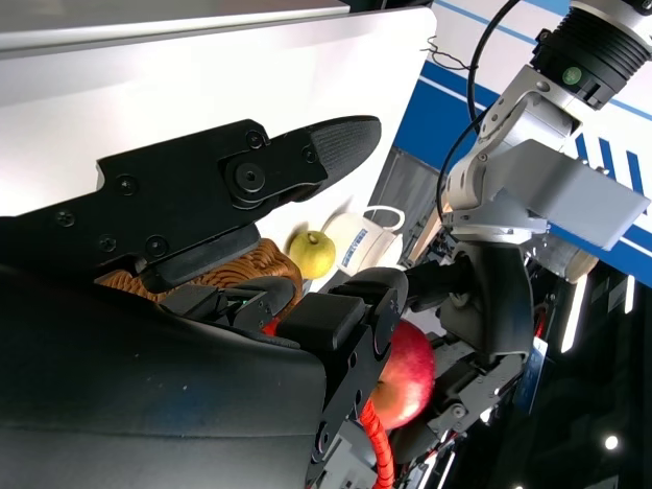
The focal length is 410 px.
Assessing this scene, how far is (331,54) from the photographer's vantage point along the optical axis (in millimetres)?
379

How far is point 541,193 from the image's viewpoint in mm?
197

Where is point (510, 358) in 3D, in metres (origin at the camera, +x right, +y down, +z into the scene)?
(0.128, 0.079, 0.282)

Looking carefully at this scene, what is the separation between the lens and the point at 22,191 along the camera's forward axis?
0.651 feet

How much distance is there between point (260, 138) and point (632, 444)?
12.568 ft

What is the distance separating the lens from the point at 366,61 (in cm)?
44.8

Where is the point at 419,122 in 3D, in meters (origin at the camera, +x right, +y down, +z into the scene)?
(0.271, -0.351, 1.190)

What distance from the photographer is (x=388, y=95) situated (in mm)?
567

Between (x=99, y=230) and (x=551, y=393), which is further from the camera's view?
(x=551, y=393)

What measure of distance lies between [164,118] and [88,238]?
20.6cm

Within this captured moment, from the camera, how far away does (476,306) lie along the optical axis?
29.2 centimetres

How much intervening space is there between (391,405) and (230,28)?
0.882 ft

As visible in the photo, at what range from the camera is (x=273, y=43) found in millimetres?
298

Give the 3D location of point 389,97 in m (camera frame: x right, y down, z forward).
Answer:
(0.089, -0.205, 0.577)

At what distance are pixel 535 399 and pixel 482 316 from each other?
182.47 inches

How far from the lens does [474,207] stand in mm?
299

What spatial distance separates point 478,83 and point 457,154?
19.0 cm

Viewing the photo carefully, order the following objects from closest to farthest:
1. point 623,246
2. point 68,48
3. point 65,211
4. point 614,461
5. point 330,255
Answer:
point 65,211 → point 68,48 → point 330,255 → point 623,246 → point 614,461

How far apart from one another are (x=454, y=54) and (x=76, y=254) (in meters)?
1.126

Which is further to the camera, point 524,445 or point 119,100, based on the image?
point 524,445

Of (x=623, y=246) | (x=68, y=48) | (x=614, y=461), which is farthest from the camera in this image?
(x=614, y=461)

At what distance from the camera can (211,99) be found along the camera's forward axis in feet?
0.912

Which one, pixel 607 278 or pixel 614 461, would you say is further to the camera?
pixel 607 278
